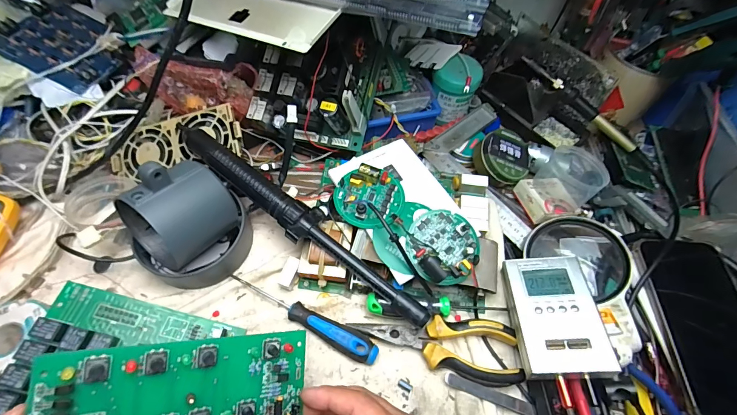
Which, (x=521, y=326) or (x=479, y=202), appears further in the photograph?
(x=479, y=202)

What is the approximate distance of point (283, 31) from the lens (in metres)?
0.31

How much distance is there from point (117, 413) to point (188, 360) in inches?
1.74

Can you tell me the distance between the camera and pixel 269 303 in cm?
36.3

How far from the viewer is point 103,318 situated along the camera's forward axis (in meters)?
0.31

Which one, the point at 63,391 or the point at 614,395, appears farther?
the point at 614,395

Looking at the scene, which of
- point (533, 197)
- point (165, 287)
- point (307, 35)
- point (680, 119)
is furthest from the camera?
point (680, 119)

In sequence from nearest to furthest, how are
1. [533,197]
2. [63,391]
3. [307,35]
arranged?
[63,391] → [307,35] → [533,197]

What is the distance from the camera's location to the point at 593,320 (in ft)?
1.00

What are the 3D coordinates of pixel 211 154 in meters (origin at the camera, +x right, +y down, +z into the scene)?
(-0.158, -0.053, 0.360)

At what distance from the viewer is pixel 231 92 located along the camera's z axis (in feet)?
1.27

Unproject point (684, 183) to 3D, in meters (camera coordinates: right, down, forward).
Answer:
(0.374, -0.028, 0.424)

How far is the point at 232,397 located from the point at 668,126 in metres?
0.59

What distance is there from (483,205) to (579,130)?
0.740 feet

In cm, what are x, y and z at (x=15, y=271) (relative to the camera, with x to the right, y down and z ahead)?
(-35.0, 6.3, 35.5)

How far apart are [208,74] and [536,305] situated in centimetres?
39.9

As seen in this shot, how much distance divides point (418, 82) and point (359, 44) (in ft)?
0.33

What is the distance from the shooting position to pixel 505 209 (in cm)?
41.8

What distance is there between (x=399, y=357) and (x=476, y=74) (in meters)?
0.34

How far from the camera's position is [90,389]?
20.8 centimetres

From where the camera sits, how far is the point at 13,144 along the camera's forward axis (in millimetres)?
411

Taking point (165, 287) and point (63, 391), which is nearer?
point (63, 391)

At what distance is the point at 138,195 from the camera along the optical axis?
297mm
